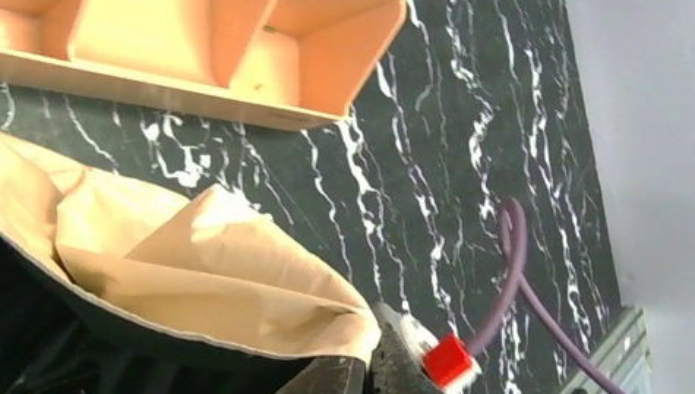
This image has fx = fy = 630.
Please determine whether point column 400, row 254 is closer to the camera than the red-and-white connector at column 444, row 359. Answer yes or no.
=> no
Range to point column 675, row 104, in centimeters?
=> 68.8
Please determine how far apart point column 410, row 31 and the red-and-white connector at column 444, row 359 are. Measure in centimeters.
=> 30.8
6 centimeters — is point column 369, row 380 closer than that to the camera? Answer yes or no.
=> no
